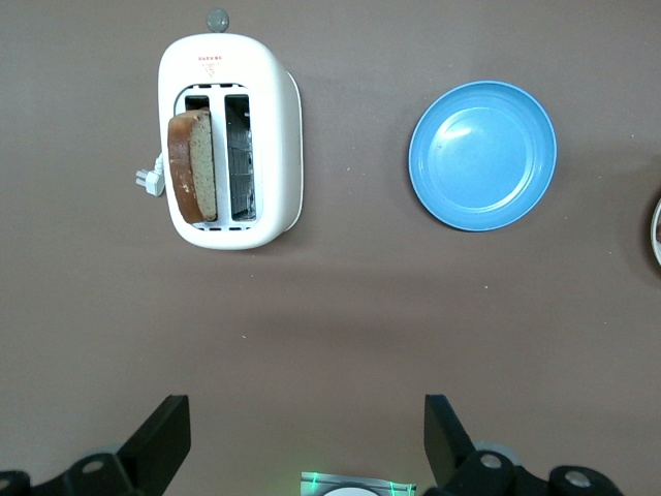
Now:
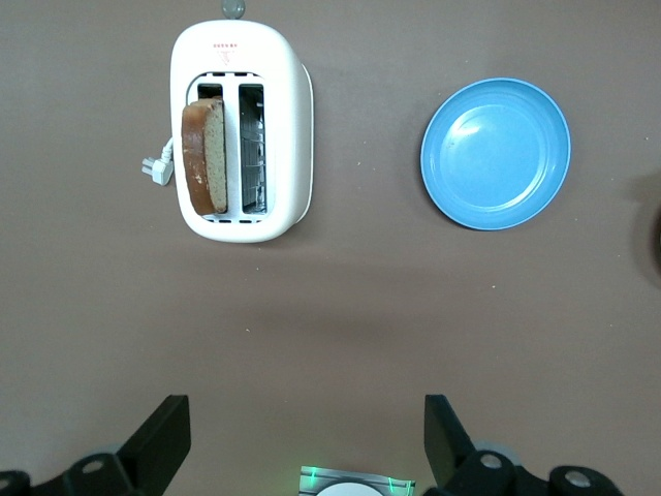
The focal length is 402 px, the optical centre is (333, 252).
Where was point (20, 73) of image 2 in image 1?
[15, 91]
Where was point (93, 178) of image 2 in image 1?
[88, 191]
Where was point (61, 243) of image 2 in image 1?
[58, 255]
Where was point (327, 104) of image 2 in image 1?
[316, 112]
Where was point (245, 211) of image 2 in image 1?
[235, 218]
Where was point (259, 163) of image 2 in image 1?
[250, 172]
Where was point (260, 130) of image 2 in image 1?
[249, 139]
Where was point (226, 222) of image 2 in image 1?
[216, 230]
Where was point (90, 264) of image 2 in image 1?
[87, 275]
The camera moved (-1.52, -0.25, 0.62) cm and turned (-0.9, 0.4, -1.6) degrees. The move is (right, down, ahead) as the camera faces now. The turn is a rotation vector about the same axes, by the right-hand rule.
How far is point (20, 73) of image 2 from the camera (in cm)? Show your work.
Match in image 1: (15, 91)
Lens distortion: small
Corrected for the turn = (15, 91) rotated by (0.9, -0.4, 1.6) degrees = (13, 74)
Parallax in x = 13 - 20 = -7 px, too small to triangulate
Depth by eye ≈ 54.7 cm
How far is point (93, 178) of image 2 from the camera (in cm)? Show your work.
Match in image 1: (88, 191)
Lens distortion: small
Corrected for the turn = (88, 191) rotated by (0.9, -0.4, 1.6) degrees = (85, 177)
Parallax in x = 85 - 93 = -8 px, too small to triangulate
Depth by eye ≈ 57.6 cm
